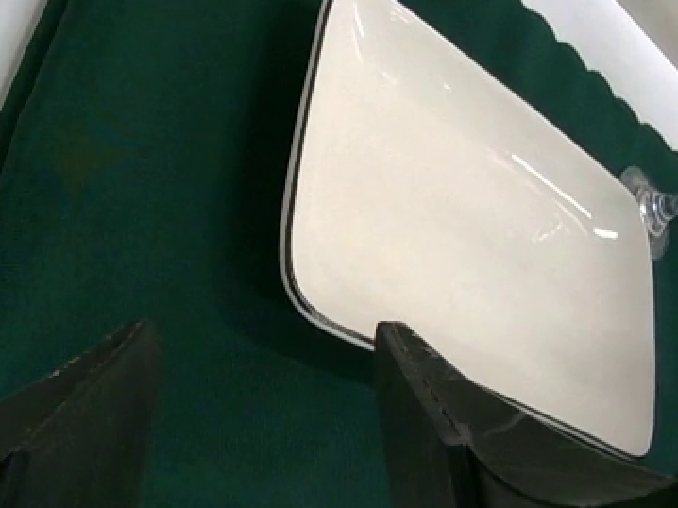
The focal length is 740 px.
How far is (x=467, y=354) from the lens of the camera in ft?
1.06

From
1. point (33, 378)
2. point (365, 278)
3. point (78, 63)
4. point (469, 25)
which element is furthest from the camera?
point (469, 25)

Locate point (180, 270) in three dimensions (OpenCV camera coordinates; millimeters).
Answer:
(-53, 6, 245)

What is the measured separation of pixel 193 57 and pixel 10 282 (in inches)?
4.41

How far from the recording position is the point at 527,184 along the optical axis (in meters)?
0.39

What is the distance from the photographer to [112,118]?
239mm

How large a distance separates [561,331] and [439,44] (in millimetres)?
153

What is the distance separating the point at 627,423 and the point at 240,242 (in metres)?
0.23

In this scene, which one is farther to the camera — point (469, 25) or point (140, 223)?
point (469, 25)

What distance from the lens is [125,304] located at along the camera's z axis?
228 mm

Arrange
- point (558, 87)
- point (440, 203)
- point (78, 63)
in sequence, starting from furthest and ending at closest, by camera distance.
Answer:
point (558, 87)
point (440, 203)
point (78, 63)

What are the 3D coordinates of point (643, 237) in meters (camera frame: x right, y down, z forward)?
(0.174, -0.010, 0.431)

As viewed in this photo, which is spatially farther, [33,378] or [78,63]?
[78,63]

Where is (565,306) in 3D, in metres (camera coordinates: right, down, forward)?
(0.115, 0.027, 0.381)

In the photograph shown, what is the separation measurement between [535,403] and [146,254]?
0.630ft

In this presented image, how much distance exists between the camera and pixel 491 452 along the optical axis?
83 millimetres

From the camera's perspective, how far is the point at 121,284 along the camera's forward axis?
229 millimetres

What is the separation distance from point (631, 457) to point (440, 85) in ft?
0.67

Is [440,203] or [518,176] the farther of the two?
[518,176]

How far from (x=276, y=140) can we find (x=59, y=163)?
0.305 ft

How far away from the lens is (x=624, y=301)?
40.8 centimetres

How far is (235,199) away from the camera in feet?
0.88

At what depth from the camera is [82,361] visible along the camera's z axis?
0.381ft
